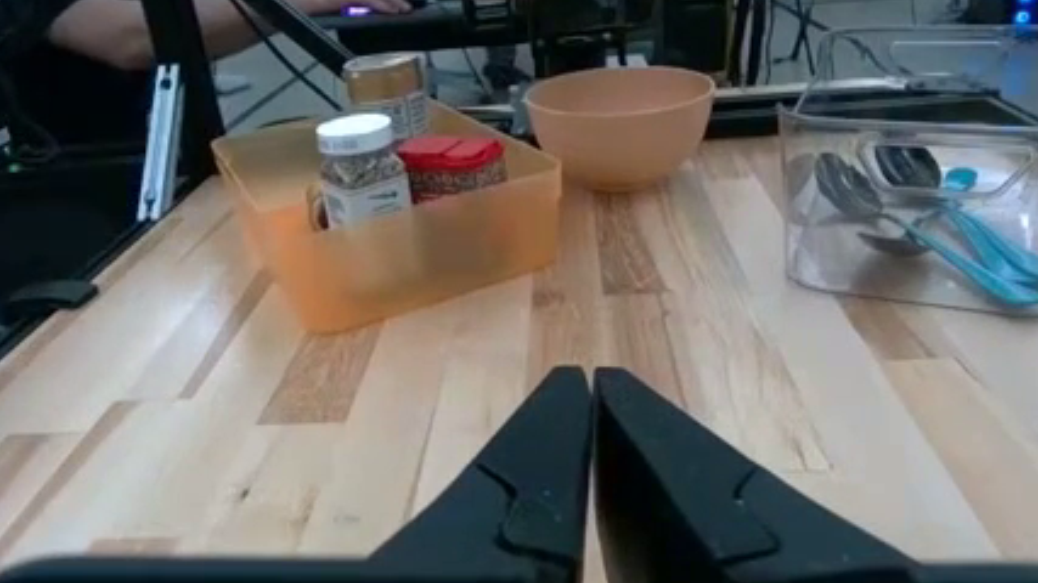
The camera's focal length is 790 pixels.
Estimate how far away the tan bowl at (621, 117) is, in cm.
60.4
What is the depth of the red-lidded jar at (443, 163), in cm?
49.1
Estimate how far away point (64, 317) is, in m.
0.519
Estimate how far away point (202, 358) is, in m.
0.457
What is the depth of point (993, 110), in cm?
69.8
